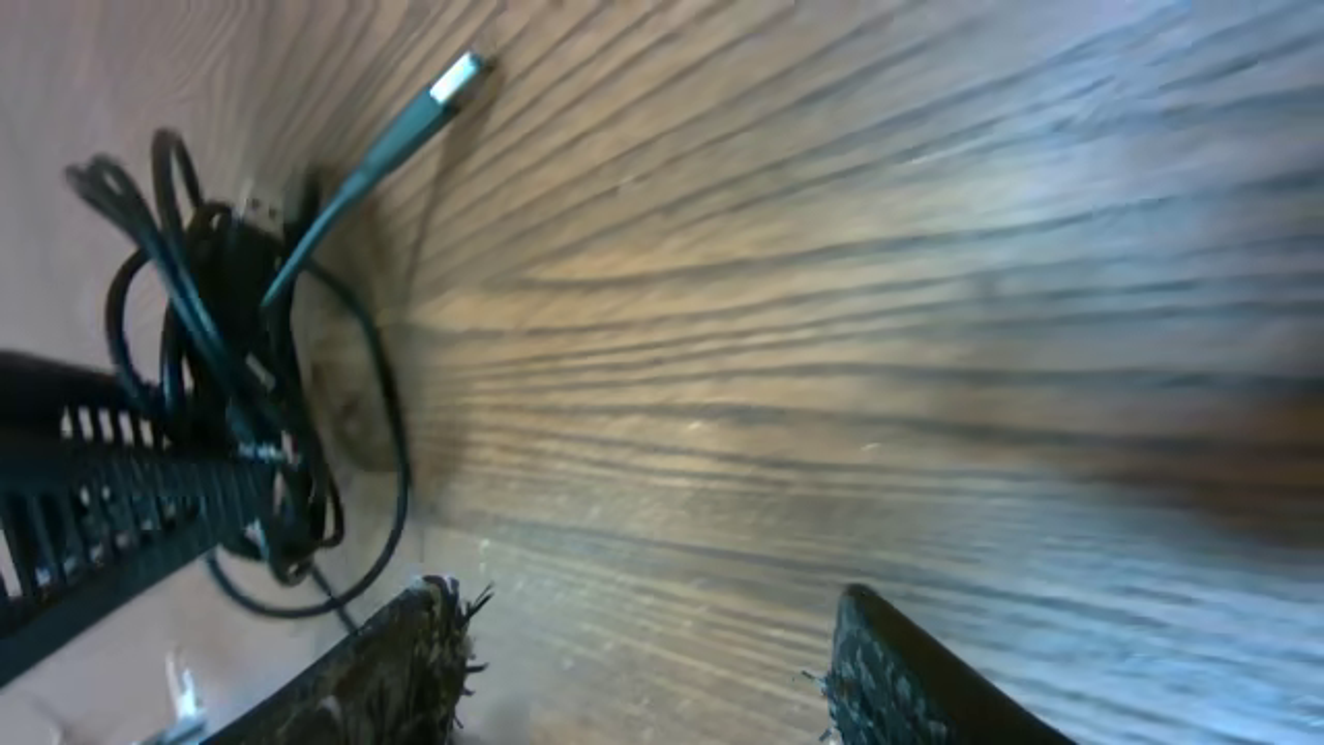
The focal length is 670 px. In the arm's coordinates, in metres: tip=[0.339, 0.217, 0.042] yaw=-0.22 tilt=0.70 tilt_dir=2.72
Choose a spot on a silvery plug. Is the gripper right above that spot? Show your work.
Silvery plug: pixel (458, 77)
Spot straight below the gripper: (823, 486)
Error right in the image ≈ -0.112 m
Error up in the image ≈ 0.083 m
Image right, in the arm's axes = (cos(yaw), sin(yaw)) = (cos(-0.22), sin(-0.22)) = (0.976, -0.218)
Image up, in the arm's axes = (-sin(yaw), cos(yaw)) = (0.218, 0.976)
Move = error right * image right + error up * image up = -0.112 * (0.976, -0.218) + 0.083 * (0.218, 0.976) = (-0.091, 0.105) m
Target = tip + move = (0.339, 0.217) + (-0.091, 0.105) = (0.248, 0.322) m
Length of the move = sqrt((-0.091)^2 + 0.105^2) = 0.139 m
Lined up (within 0.02 m)? 0.139 >= 0.02, so no
